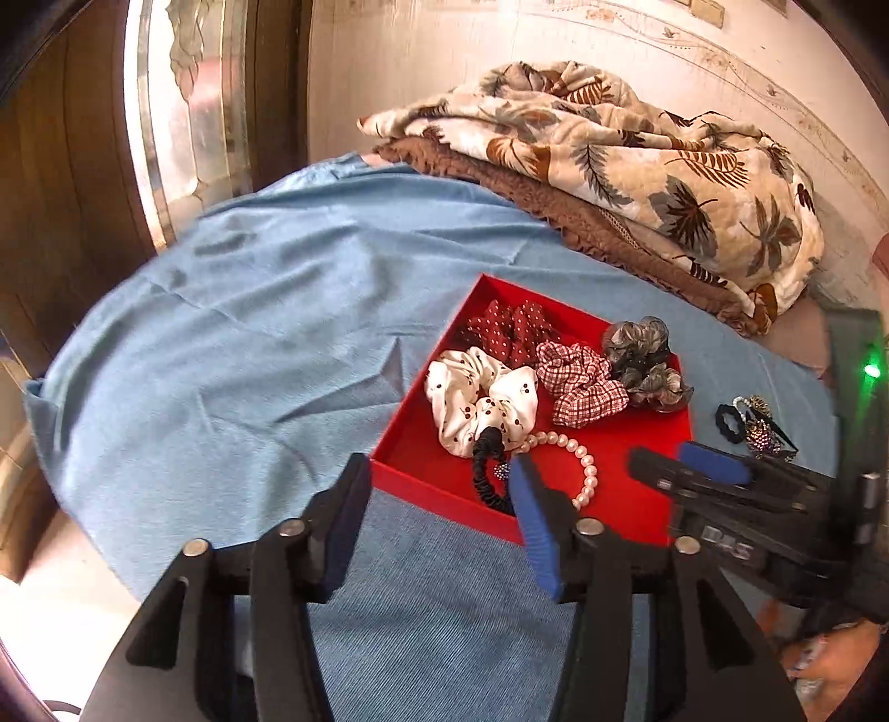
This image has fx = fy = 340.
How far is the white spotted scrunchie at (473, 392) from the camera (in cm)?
24.0
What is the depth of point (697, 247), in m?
0.407
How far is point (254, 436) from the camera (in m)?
0.216
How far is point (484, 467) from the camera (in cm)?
19.0
